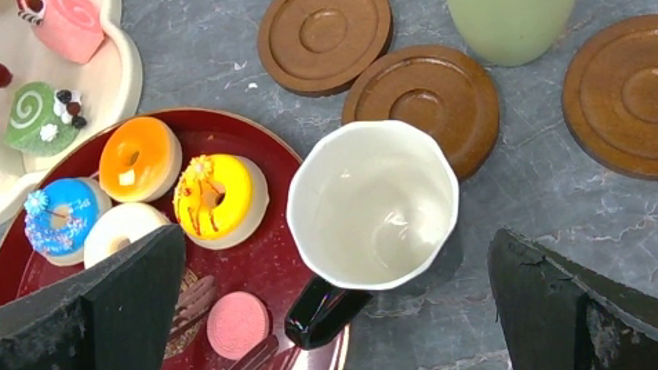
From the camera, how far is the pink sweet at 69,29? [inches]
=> 18.5
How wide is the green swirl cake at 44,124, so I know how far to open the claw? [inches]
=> 2.2
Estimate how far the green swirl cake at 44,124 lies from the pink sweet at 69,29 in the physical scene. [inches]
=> 3.6
